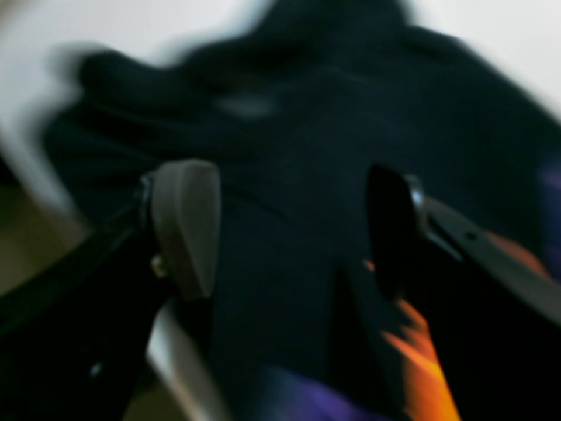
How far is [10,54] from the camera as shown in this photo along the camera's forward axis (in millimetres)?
205

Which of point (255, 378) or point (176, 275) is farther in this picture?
point (255, 378)

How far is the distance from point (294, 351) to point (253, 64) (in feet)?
0.568

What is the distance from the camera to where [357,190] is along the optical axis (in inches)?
7.41

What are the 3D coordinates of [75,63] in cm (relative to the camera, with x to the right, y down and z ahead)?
(-12.8, -9.2, 20.4)

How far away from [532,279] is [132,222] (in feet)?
0.288

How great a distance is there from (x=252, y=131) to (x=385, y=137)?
8.2 cm

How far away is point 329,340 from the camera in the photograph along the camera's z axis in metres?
0.176

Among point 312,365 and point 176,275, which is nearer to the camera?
point 176,275

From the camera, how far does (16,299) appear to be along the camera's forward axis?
0.059m

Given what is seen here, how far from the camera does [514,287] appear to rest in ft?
0.186

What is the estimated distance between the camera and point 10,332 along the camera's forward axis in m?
0.051

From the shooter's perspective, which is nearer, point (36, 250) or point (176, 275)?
point (176, 275)

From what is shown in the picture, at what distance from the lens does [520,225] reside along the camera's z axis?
185 mm

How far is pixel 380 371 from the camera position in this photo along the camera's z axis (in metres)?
0.172

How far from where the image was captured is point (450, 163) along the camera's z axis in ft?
0.630

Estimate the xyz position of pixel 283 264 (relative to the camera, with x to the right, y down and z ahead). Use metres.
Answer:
(0.002, 0.031, 0.182)

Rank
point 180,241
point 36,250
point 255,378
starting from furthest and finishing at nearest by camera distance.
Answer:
point 36,250 > point 255,378 > point 180,241

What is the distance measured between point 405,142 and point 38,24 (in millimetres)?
244

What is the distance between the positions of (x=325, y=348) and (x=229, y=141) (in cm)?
13.0

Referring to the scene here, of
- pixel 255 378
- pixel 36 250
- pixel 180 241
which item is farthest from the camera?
pixel 36 250

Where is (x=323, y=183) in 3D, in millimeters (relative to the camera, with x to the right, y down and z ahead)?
(26, -16, 189)

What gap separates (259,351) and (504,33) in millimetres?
254
